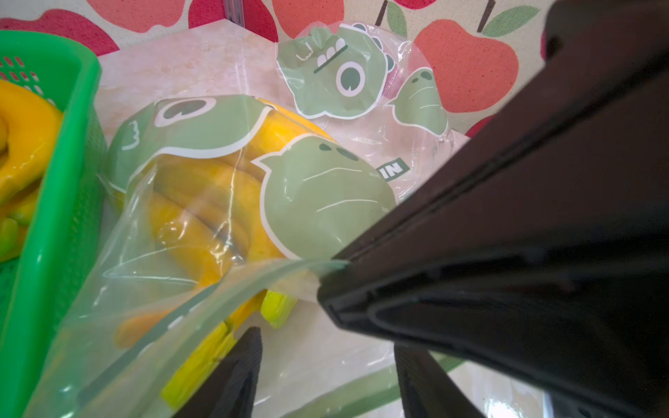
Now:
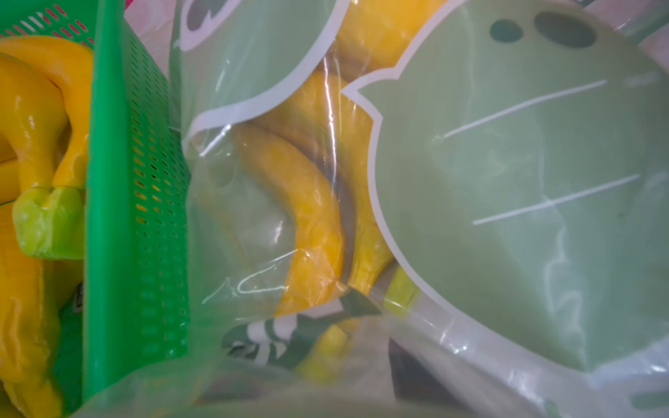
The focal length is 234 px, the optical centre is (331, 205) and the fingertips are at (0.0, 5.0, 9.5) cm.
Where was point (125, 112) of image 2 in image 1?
[82, 158]
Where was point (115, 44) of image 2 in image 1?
[85, 111]
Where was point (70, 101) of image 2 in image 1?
[15, 136]
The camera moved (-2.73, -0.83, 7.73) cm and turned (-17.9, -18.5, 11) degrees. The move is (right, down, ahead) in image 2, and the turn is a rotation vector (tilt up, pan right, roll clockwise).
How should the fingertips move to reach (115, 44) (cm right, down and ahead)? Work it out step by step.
Match in image 1: (85, 111)
Lens distortion: small
Without the rotation = (85, 111) rotated by (17.9, 18.5, -11) degrees = (170, 90)
Shift in x = 170 - 115 = 55 px
Pixels from centre = 170 - 331 = -161 px
Depth = (focal length * move right - pixels from centre * move ahead) / shift = (234 * (-2.73) - (-161) * 7.73) / 55 = (-638.82 - (-1244.53)) / 55 = 605.71 / 55 = 11.0 cm
Right of the camera: about -10.2 cm
Down from the camera: about -7.1 cm
Offset = (right, down, depth) - fingertips = (-10.2, -7.1, 11.0) - (0.0, 5.0, 9.5) = (-10.2, -12.1, 1.5) cm
If I closed now, would that point be between the fingertips? no
